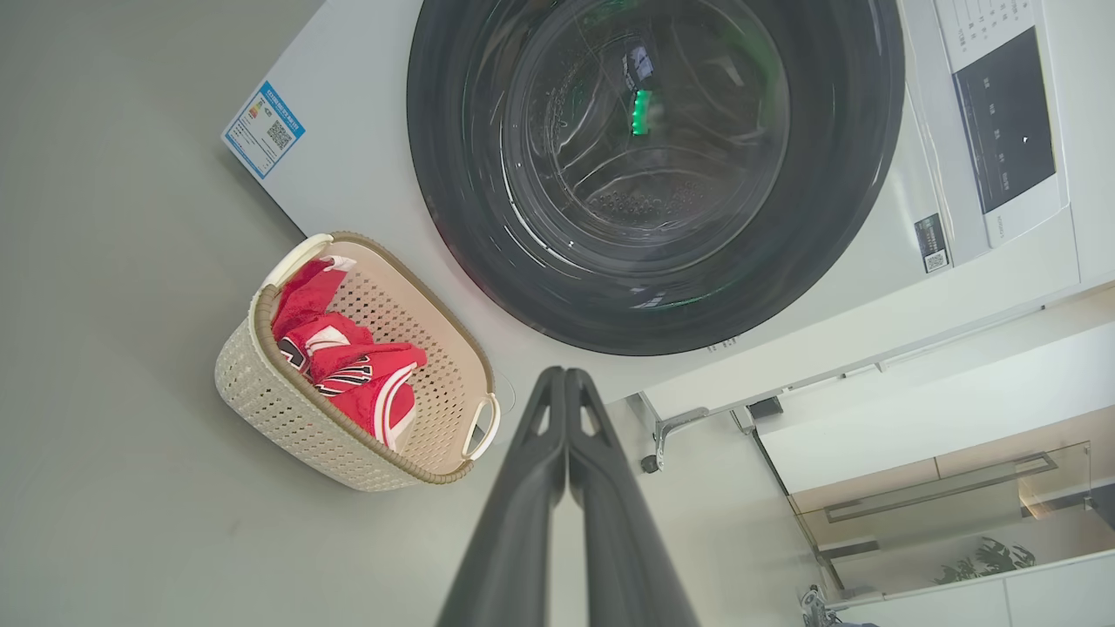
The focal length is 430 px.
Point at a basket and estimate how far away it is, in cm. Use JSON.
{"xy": [287, 408], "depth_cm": 39.7}
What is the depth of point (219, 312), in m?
0.443
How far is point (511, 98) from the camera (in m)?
0.474
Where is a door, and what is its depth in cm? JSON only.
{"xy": [653, 165], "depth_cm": 51.4}
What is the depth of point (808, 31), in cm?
38.5
